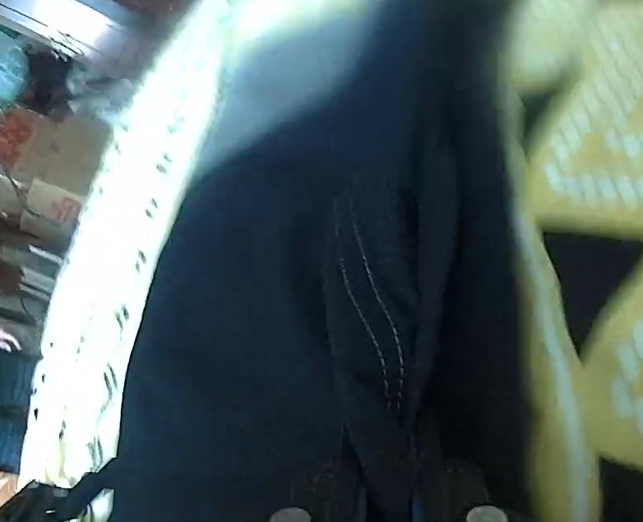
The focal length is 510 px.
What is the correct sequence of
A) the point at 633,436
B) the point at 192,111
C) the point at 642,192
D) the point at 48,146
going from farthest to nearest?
the point at 48,146 → the point at 192,111 → the point at 642,192 → the point at 633,436

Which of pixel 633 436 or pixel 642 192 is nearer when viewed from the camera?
pixel 633 436

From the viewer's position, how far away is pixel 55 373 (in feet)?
2.616

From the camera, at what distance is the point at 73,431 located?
1.890 ft

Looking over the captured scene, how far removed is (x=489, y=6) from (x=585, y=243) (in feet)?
0.476

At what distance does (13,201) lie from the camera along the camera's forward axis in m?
1.708

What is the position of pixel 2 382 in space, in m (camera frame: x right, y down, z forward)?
(-0.911, 0.310, 1.199)

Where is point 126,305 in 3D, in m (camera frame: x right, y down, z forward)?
(-0.227, 0.047, 0.558)

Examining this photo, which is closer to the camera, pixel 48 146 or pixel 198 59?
pixel 198 59

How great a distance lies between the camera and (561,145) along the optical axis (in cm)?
15.4

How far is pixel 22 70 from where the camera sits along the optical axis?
194.5cm

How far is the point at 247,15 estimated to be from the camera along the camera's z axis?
66.1cm

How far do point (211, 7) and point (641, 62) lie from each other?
42.56 inches

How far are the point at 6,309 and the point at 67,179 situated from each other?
1.823 ft

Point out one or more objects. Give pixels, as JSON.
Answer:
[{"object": "garment", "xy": [314, 311]}]

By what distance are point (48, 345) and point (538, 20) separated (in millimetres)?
1071

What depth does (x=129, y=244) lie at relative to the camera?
0.662 meters

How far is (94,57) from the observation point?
210.5 cm
